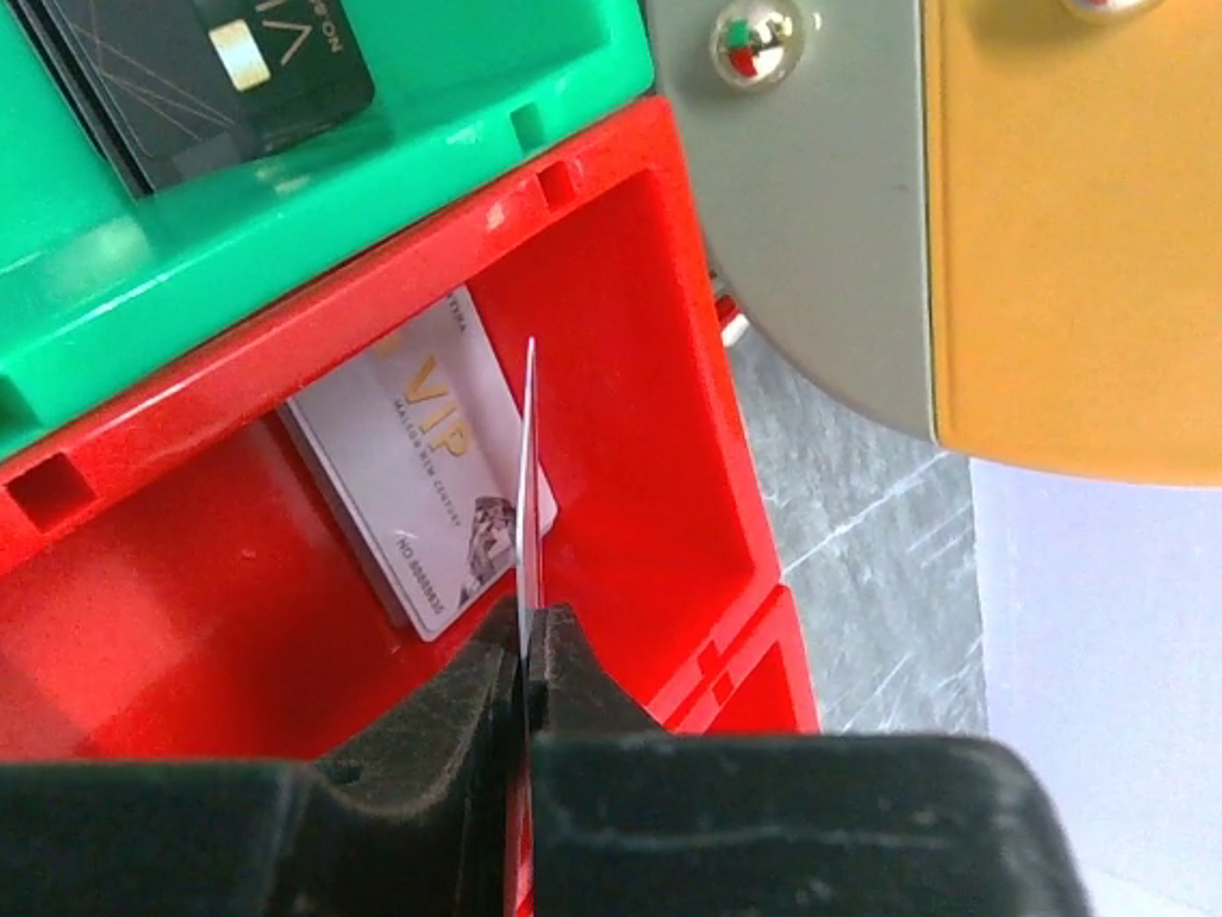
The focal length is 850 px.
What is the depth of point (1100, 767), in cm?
60.9
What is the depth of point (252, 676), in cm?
19.9
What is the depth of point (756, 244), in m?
0.24
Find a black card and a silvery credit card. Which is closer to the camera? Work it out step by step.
Black card: at (186, 87), depth ~ 16.2 cm
Silvery credit card: at (409, 429), depth ~ 20.6 cm
Comparison: 16.2 < 20.6
Closer: black card
